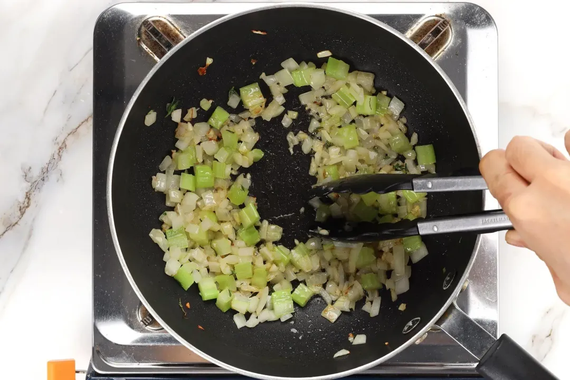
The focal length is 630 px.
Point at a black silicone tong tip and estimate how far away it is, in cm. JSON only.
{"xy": [363, 230], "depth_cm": 52.6}
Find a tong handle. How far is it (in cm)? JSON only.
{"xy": [467, 223], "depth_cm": 41.2}
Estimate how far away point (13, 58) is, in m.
0.596
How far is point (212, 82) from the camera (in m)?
0.565
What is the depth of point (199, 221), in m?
0.570
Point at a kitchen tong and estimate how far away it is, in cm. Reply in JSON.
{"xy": [406, 225], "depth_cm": 46.7}
